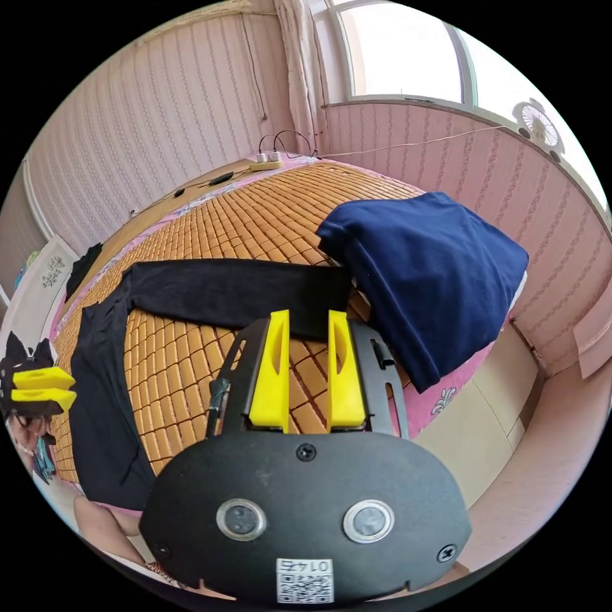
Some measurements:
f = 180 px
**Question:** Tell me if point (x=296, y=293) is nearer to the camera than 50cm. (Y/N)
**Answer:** Y

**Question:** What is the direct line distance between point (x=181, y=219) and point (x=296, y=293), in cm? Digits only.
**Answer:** 60.4

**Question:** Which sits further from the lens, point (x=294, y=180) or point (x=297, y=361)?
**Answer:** point (x=294, y=180)

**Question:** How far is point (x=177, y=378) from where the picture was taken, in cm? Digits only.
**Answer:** 18.8

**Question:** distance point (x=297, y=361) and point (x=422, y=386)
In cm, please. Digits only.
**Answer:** 12.3

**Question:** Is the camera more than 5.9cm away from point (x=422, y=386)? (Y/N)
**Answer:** Y

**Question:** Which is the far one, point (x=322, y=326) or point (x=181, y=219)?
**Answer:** point (x=181, y=219)

